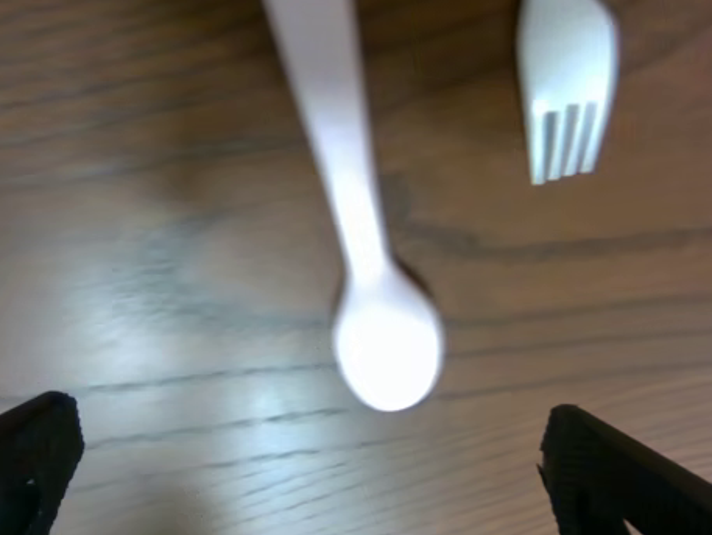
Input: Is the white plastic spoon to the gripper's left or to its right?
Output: Right
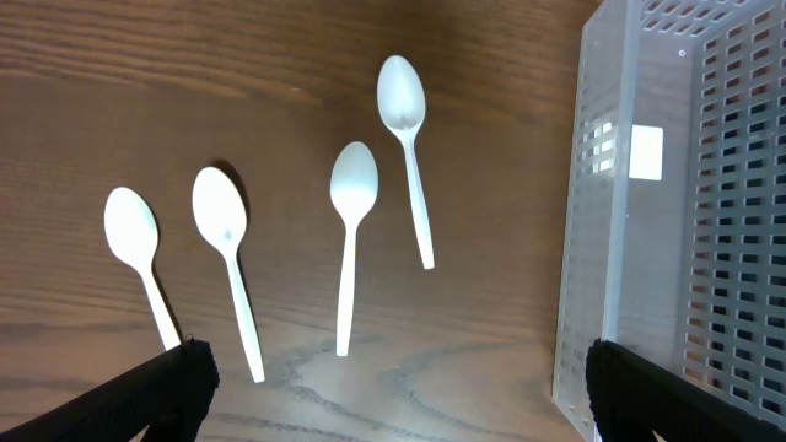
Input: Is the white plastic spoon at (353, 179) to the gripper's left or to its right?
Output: Left
